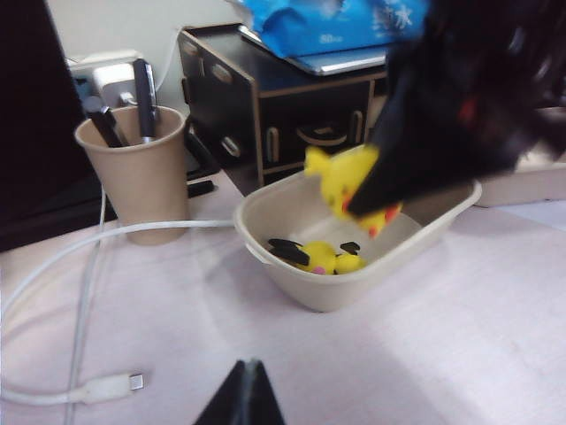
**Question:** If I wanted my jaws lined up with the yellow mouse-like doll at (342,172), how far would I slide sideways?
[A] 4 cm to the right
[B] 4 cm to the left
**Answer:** [A]

